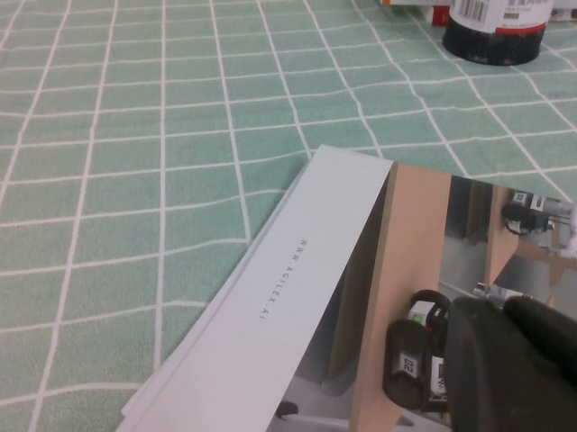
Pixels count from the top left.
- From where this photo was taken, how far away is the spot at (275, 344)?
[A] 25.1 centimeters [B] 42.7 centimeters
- [A]
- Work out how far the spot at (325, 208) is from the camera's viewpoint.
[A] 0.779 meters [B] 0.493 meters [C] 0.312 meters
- [C]
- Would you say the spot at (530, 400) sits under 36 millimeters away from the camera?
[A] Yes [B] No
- [B]
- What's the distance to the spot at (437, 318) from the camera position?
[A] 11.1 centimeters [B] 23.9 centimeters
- [B]
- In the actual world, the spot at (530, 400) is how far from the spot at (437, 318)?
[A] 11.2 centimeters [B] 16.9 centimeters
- [B]
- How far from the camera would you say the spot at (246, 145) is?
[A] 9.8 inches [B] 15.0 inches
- [B]
